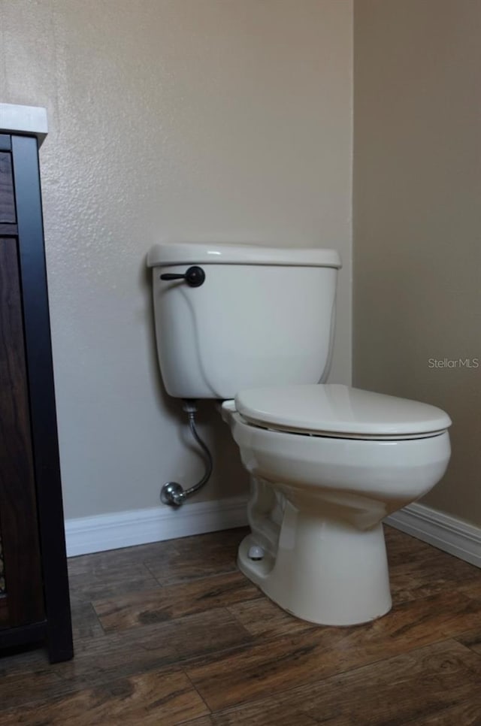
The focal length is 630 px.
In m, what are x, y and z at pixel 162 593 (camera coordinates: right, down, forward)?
(-0.16, 0.47, 1.28)

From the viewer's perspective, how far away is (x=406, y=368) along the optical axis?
157 cm

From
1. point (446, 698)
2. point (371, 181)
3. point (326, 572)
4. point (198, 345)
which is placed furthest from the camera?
point (371, 181)

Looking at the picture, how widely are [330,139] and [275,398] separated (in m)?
0.84

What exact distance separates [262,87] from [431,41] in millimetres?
411

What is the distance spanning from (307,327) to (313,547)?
1.75 feet

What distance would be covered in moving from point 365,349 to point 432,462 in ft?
2.33

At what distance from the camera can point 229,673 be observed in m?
0.99

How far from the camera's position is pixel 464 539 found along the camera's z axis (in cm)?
140

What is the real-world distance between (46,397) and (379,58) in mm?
1216

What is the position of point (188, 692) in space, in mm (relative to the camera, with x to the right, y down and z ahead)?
(-79, 498, 945)

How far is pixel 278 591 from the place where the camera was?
1212 mm

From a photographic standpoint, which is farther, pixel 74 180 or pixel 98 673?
pixel 74 180

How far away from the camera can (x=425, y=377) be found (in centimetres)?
150

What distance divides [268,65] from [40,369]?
1.05m

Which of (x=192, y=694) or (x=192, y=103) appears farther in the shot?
(x=192, y=103)

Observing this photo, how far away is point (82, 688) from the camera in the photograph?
96 centimetres

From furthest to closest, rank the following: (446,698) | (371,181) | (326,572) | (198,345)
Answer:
(371,181) → (198,345) → (326,572) → (446,698)

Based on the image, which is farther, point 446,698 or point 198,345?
point 198,345

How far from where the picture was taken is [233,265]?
1.38 m

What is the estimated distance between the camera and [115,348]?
149 centimetres

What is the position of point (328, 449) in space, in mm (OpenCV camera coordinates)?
(144, 140, 1021)

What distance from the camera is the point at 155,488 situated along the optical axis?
1.56 m
